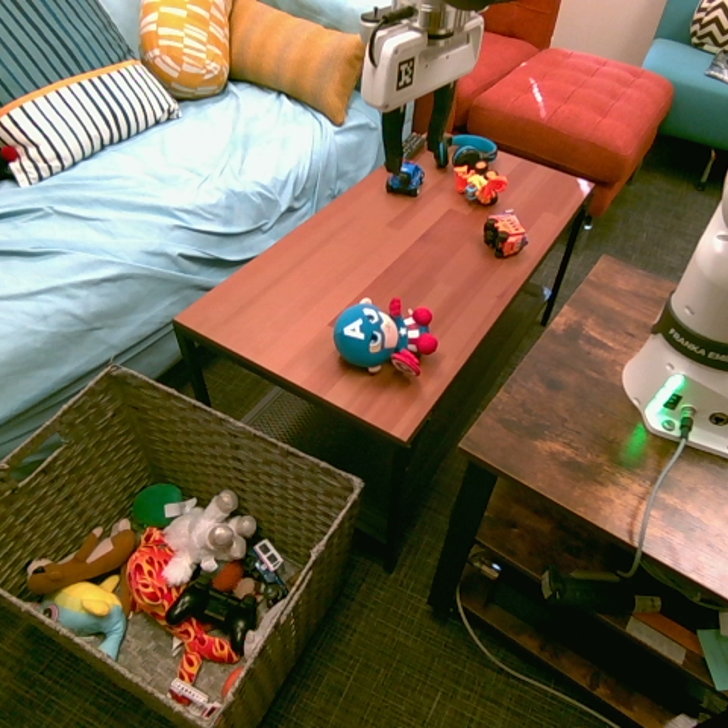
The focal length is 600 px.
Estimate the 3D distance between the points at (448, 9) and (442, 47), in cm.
6.5
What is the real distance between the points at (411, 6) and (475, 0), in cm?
13.4
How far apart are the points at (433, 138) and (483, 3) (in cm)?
28.5
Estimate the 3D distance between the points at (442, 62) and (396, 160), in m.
0.122
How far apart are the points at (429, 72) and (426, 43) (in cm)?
3.6
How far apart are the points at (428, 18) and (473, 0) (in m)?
0.126
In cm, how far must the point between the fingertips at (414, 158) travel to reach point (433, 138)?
4.2
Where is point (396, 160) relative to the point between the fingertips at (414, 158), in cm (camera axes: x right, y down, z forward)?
-2.3, 1.8, -4.6
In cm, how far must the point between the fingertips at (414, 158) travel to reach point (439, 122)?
5.6
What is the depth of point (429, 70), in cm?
69.6
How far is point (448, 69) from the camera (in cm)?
72.5
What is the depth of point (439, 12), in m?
0.632
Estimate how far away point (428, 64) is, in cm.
68.8
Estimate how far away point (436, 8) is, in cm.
62.9
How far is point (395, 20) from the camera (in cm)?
62.4
